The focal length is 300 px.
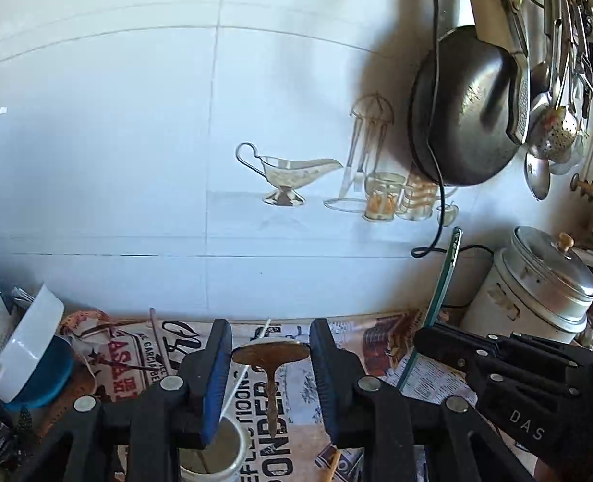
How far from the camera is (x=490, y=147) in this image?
0.32 m

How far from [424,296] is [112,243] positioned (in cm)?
56.3

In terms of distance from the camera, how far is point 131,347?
1.353ft

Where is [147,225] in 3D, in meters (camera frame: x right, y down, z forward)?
(-0.194, -0.022, 0.351)

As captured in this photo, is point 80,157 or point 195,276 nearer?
point 80,157

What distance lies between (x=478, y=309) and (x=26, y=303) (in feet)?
2.47

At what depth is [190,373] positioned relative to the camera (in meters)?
0.08

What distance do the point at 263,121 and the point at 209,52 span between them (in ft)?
0.34

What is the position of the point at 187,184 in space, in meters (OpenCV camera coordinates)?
(-0.132, -0.070, 0.338)

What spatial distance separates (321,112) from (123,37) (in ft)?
0.82

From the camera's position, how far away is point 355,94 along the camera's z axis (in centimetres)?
32.5

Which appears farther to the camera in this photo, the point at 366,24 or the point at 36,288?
the point at 36,288

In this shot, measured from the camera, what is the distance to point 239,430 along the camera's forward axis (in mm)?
265

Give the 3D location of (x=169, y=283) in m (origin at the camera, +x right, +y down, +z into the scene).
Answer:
(-0.186, 0.062, 0.404)

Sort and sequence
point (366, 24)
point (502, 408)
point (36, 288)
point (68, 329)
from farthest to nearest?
point (36, 288), point (68, 329), point (366, 24), point (502, 408)

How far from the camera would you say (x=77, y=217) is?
1.035 feet

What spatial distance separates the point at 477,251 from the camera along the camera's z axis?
528mm

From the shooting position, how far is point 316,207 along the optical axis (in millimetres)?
397

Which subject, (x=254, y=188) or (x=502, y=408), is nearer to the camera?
(x=502, y=408)

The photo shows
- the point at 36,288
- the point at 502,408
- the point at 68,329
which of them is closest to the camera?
the point at 502,408

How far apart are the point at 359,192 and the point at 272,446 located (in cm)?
37.1

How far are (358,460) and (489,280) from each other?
1.327ft

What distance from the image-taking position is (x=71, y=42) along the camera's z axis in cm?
20.3
